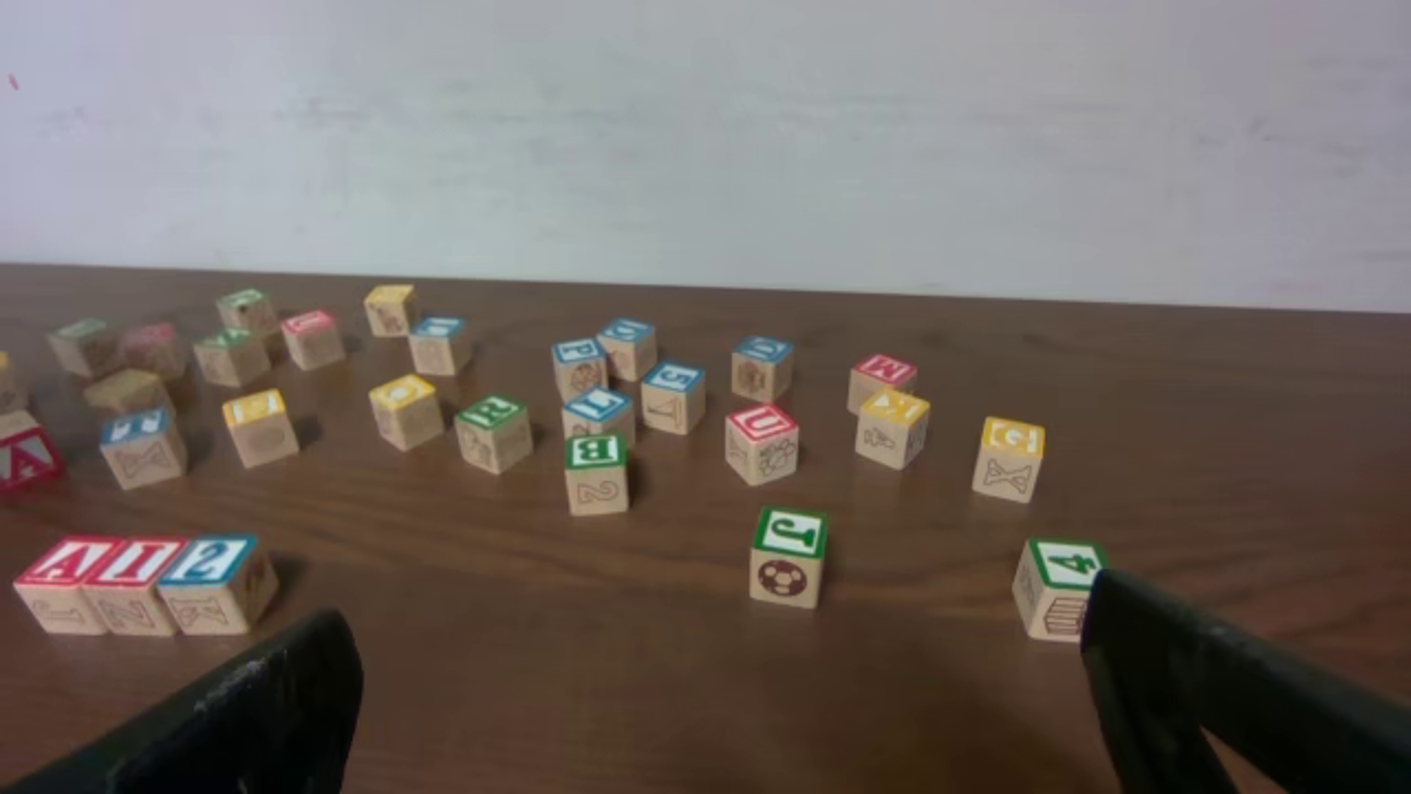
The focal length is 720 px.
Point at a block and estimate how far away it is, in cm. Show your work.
Position in the image: (790, 537)
Opposite edges: (781, 602), (794, 510)
Size in pixels = √((794 − 781)² + (602 − 510)²) = 93 px
Physical size ≈ 4.1 cm
Distance from the camera = focal length × physical size ÷ size in pixels = 720 × 4.1 ÷ 93 = 31.7 cm
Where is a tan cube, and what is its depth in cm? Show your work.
Position in the image: (404, 398)
Opposite edges: (396, 379), (418, 444)
Size in pixels = √((418 − 396)² + (444 − 379)²) = 69 px
Physical size ≈ 4.1 cm
Distance from the camera = focal length × physical size ÷ size in pixels = 720 × 4.1 ÷ 69 = 42.8 cm
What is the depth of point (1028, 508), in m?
0.371
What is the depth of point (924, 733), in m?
0.265
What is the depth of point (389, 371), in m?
0.506
